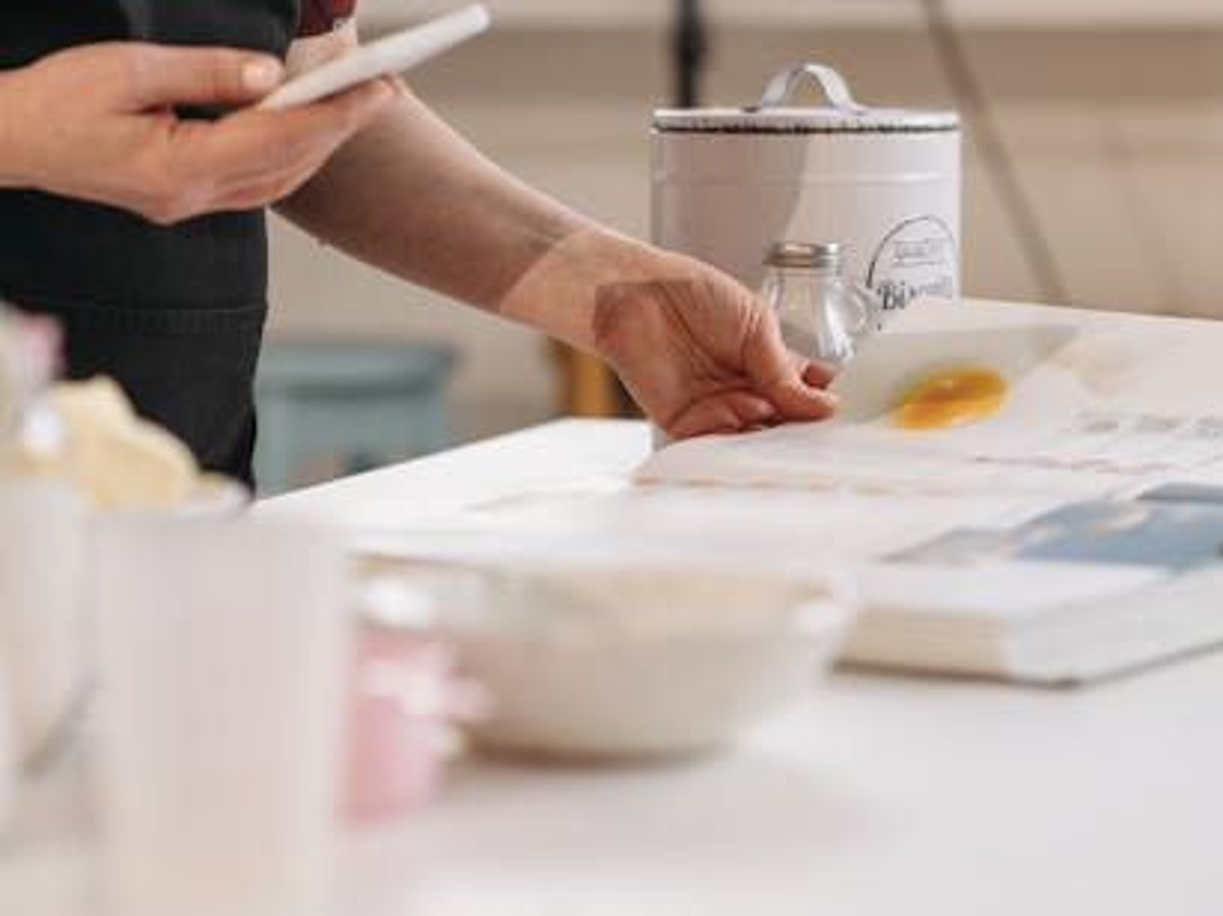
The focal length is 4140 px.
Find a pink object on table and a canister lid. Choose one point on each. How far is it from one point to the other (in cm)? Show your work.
Pink object on table: at (397, 721), depth ~ 132.0 cm
Canister lid: at (807, 117), depth ~ 213.9 cm
Offset in the image plane ~ 30.4 cm
Depth offset = 213.9 - 132.0 = 81.9 cm
Straight-line distance = sqrt(offset in the image plane**2 + depth offset**2) = sqrt(30.4**2 + 81.9**2) = 87.4 cm
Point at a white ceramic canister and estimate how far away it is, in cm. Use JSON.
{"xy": [813, 185], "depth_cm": 213.7}
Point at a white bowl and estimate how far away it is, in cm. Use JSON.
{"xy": [644, 655], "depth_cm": 134.7}
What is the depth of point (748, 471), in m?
1.841
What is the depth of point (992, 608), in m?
1.538
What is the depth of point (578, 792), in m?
1.368
